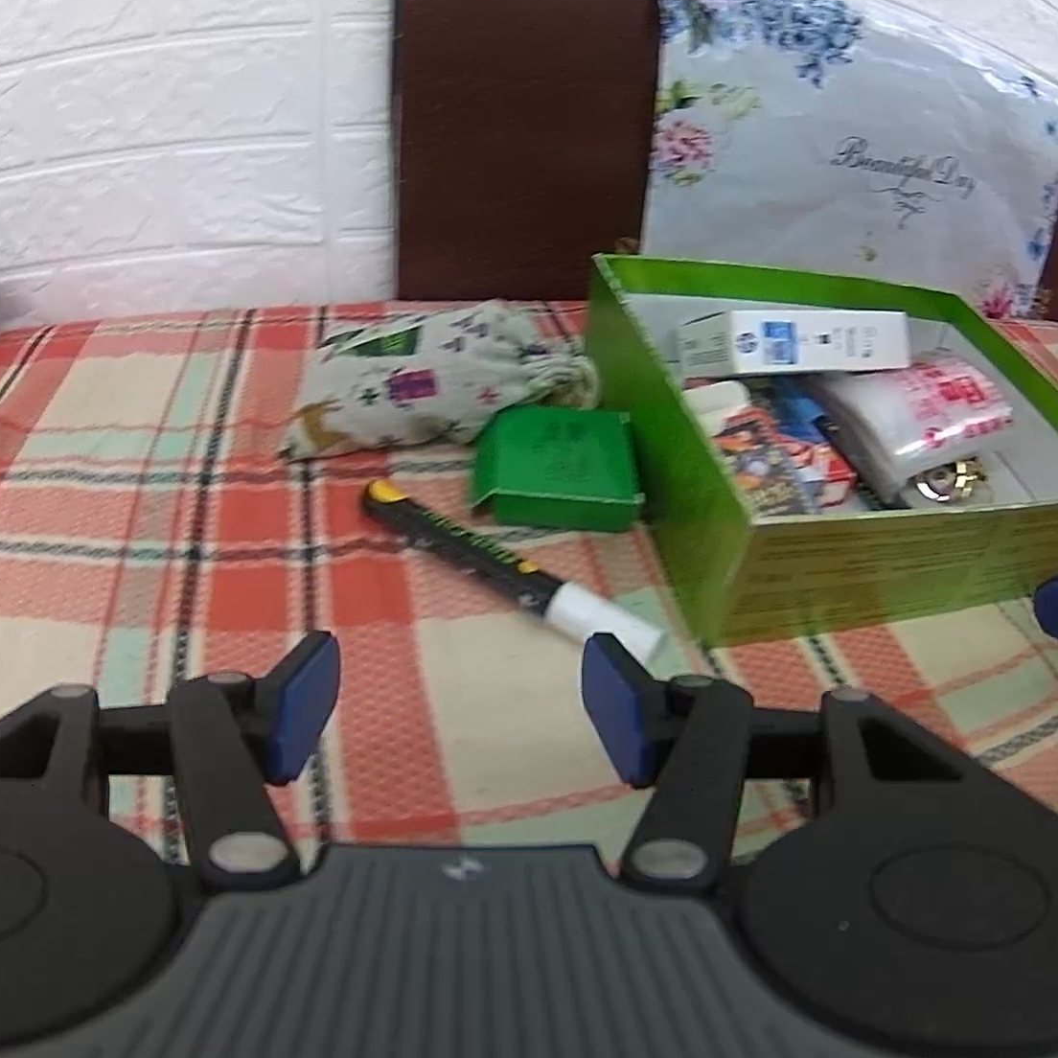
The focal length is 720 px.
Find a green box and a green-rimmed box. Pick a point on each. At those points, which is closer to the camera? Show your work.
Green box: pixel (548, 466), depth ~ 29.2 cm
Green-rimmed box: pixel (750, 579), depth ~ 22.3 cm
Comparison: 22.3 < 29.2
Closer: green-rimmed box
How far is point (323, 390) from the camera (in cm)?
32.0
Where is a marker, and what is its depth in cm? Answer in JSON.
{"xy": [563, 605], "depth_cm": 24.8}
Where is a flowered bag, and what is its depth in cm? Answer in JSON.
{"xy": [824, 133], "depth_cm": 42.0}
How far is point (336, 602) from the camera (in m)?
0.262
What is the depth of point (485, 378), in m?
0.306
